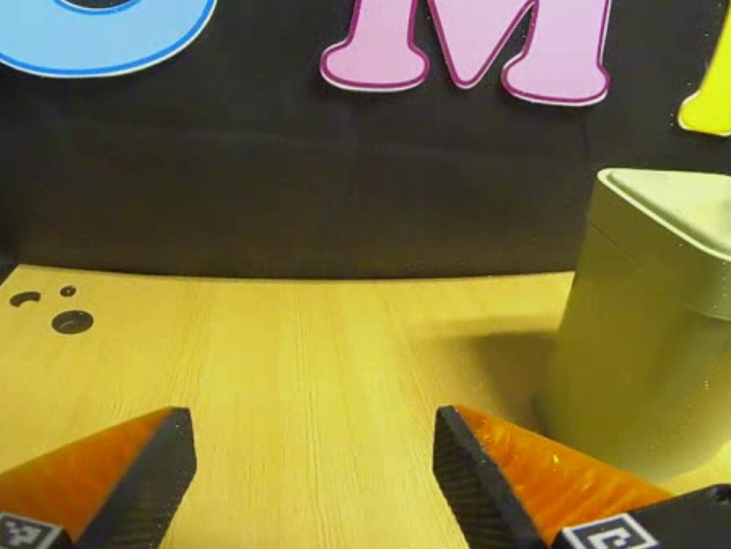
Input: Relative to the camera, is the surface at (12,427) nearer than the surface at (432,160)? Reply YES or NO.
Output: YES
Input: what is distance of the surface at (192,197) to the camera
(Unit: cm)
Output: 56.8
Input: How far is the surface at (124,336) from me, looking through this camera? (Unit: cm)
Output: 57.5
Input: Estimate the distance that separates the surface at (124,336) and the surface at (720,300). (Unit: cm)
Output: 59.5
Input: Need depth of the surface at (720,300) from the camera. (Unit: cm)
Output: 28.8
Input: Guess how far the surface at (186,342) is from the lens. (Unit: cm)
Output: 58.2
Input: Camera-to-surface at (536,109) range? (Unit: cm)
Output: 54.5
